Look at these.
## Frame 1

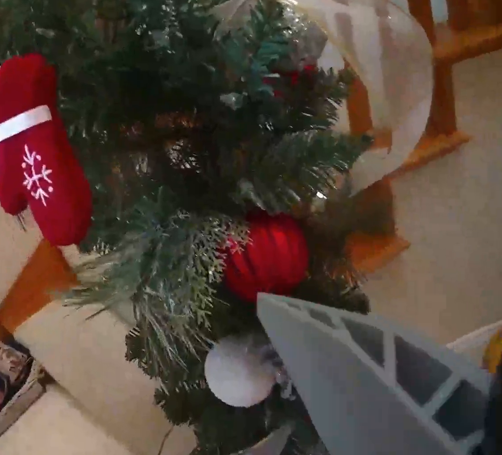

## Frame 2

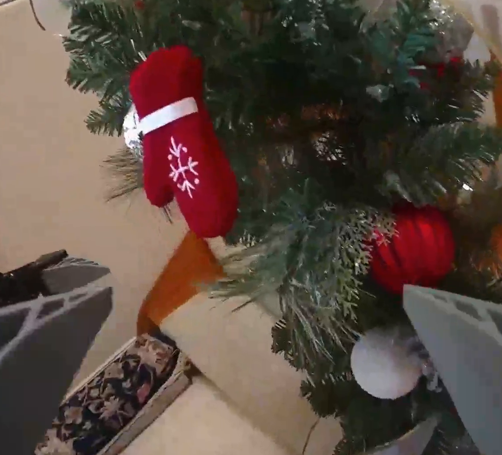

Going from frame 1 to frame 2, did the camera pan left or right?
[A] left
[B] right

A

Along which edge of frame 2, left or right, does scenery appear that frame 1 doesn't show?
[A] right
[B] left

B

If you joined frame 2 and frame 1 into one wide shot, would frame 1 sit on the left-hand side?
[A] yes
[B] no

B

